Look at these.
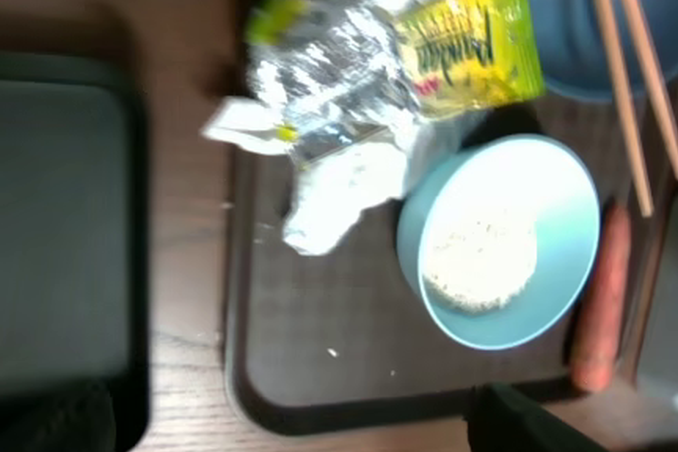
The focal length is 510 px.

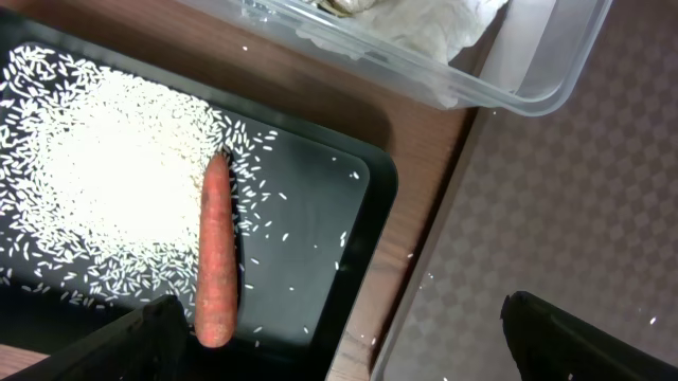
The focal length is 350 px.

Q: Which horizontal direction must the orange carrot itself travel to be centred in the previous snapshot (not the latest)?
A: left
